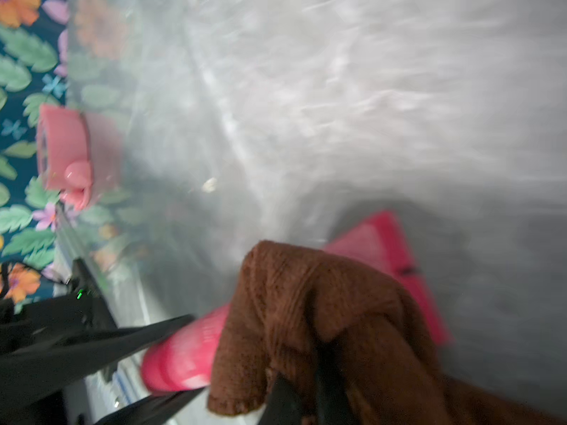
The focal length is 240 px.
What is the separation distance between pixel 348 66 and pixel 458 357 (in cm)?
10.9

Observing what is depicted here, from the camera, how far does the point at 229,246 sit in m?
0.155

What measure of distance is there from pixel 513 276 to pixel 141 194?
27.6 cm

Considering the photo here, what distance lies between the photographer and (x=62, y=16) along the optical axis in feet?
1.560

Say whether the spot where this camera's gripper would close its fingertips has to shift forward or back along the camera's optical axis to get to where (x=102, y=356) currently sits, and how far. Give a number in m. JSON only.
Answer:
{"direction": "forward", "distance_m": 0.040}

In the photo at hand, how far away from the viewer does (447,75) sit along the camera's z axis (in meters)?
0.075

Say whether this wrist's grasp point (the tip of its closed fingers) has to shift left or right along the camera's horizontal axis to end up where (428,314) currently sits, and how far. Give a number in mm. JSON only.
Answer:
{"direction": "right", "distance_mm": 45}

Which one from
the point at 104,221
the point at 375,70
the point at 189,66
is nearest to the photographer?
the point at 375,70

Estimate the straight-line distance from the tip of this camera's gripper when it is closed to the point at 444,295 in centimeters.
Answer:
5.6

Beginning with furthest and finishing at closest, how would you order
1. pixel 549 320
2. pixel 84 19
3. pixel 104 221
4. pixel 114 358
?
pixel 84 19, pixel 104 221, pixel 114 358, pixel 549 320

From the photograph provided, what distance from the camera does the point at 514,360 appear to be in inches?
2.68

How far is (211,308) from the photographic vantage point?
0.172 m

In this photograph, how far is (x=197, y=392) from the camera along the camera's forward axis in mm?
153

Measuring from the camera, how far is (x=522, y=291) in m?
0.066

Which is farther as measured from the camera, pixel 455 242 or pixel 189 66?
pixel 189 66

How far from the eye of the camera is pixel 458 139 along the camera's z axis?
7.4cm

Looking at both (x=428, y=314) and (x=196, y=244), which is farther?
(x=196, y=244)

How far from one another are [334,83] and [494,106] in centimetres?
5.8

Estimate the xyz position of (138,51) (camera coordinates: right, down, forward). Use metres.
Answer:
(-0.139, -0.145, 0.236)

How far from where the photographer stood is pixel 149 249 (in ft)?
0.783

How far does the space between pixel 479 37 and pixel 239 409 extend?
146 mm

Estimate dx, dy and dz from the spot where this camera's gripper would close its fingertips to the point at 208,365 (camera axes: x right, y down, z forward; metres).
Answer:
(-0.043, 0.021, 0.025)

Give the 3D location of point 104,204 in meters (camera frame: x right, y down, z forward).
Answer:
(-0.233, -0.011, 0.327)

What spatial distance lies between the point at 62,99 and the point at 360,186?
26.74 inches

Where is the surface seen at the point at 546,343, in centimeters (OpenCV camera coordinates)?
(7.4, 3.5, 6.3)

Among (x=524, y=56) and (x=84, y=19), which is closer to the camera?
(x=524, y=56)

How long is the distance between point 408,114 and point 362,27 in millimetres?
40
